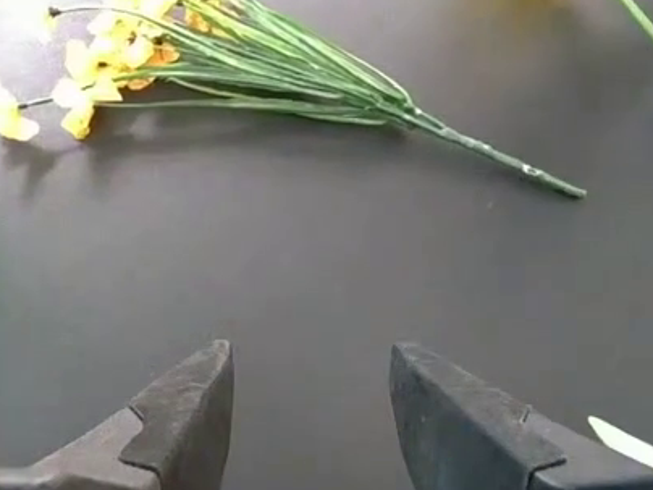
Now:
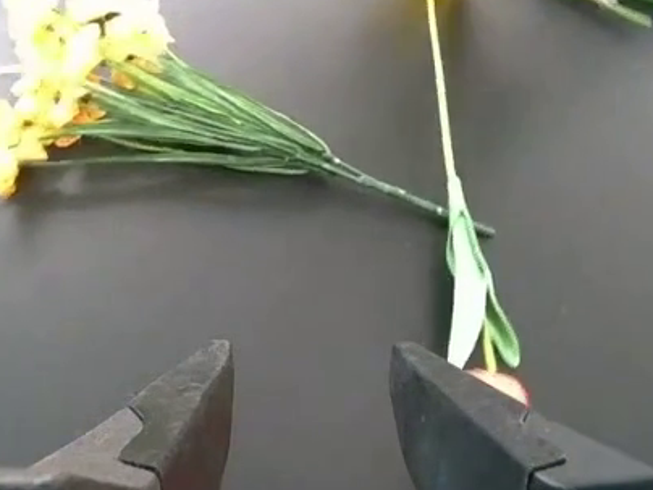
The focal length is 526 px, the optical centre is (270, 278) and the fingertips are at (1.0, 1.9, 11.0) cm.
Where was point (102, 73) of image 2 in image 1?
[177, 15]
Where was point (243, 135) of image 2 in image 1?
[321, 81]
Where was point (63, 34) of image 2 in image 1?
out of view
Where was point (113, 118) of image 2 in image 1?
[187, 62]
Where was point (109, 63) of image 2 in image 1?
[185, 3]
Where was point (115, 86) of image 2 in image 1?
[190, 28]
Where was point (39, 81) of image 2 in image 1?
[114, 21]
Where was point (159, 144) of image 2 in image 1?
[233, 89]
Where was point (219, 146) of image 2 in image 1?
[295, 92]
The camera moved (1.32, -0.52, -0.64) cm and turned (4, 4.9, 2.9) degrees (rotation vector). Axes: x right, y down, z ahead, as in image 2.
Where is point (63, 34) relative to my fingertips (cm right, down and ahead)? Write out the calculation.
Match in image 1: out of view, so can't triangulate
Depth by eye ~ 27.9 cm
Right of the camera = (x - centre x) * depth / focal length = (63 - 270) * 27.9 / 526 = -11.0 cm
Down from the camera = (y - centre y) * depth / focal length = (34 - 278) * 27.9 / 526 = -12.9 cm
From the fingertips = (right, down, depth) - fingertips = (-11.0, -12.9, 27.9) - (1.0, 1.9, 11.0) = (-12.0, -14.8, 16.9) cm
Is that point where the fingertips would close? no
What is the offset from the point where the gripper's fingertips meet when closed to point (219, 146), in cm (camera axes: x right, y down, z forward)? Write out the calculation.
Match in image 1: (295, 92)
Lens distortion: small
Corrected for the turn = (295, 92) rotated by (-4, -4.9, -2.9) degrees = (242, 132)
Shift in x = 242 - 219 = 23 px
Pixels from centre = 242 - 270 = -28 px
Depth = (focal length * move right - pixels from centre * move ahead) / shift = (526 * 1.32 - (-28) * (-0.64)) / 23 = (694.32 - 17.92) / 23 = 676.4 / 23 = 29.4 cm
Right of the camera = (x - centre x) * depth / focal length = (219 - 270) * 29.4 / 526 = -2.9 cm
Down from the camera = (y - centre y) * depth / focal length = (146 - 278) * 29.4 / 526 = -7.4 cm
From the fingertips = (right, down, depth) - fingertips = (-2.9, -7.4, 29.4) - (1.0, 1.9, 11.0) = (-3.9, -9.3, 18.4) cm
Is that point where the fingertips would close? no
